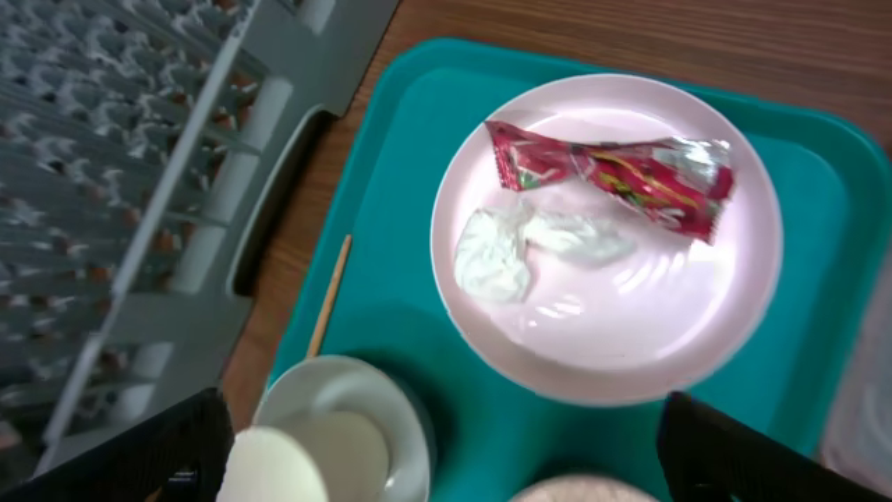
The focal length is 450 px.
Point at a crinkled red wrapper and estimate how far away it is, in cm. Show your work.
Location: (612, 166)
Edges: (498, 171), (731, 192)
Span in pixels = sqrt((731 - 498)**2 + (192 - 171)**2) = 234 px
True span ~ 12.5 cm
Distance from the camera = focal length * true span / span in pixels = 450 * 12.5 / 234 = 24.0 cm
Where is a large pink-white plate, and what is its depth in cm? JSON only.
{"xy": [655, 321], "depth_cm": 24.8}
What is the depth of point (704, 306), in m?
0.241
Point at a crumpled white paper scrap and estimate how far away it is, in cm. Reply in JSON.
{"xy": [519, 250], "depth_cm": 27.2}
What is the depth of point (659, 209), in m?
0.233
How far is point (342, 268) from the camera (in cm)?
32.1
